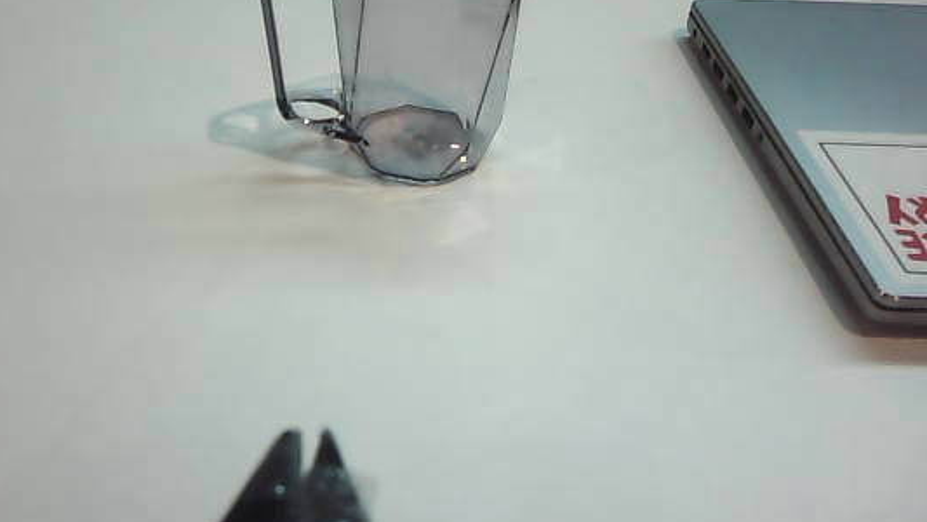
What is the current distance between the fingertips and the laptop at (830, 133) in inches?
About 12.6 inches
